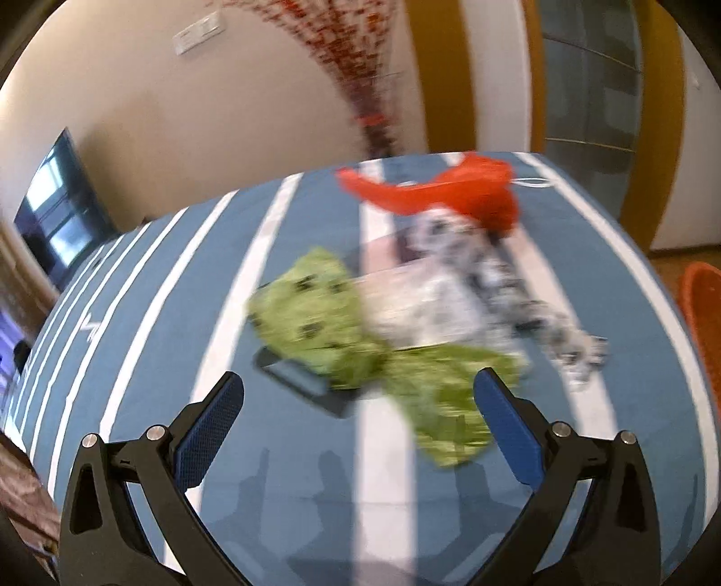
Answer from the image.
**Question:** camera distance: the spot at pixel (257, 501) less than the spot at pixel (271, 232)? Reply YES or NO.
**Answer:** YES

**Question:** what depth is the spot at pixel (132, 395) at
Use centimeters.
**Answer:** about 18.3 cm

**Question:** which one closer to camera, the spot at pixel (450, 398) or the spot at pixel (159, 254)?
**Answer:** the spot at pixel (450, 398)

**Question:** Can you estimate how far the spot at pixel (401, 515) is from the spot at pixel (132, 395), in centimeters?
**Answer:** about 24.9 cm

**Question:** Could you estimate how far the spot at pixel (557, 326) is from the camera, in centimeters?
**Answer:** about 14.6 cm

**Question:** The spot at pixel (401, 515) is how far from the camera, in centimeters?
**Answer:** about 10.7 cm

